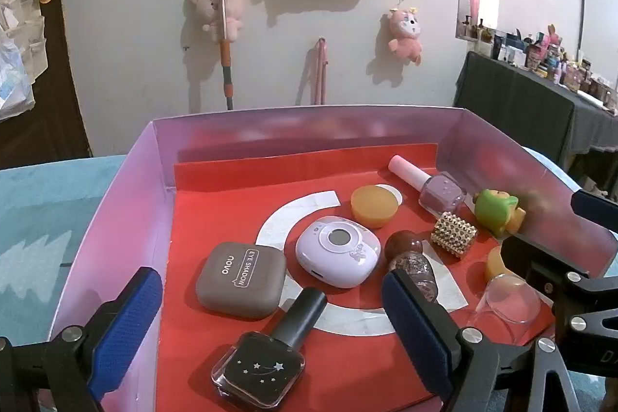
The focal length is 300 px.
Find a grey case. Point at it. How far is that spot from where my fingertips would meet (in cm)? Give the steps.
Where the fingertips would meet: at (269, 267), depth ≈ 13.1 cm
Grey case: at (241, 277), depth ≈ 16.2 cm
Ahead = object depth - fingertip depth = 16.2 - 13.1 = 3.1 cm
Right of the fingertips ≈ -1.6 cm
Down from the fingertips ≈ 1.4 cm
Straight-line distance = √(ahead² + right² + down²) = √(3.1² + (-1.6)² + 1.4²) = 3.8 cm
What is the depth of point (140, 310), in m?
0.090
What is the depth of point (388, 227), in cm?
21.8
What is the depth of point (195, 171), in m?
0.248
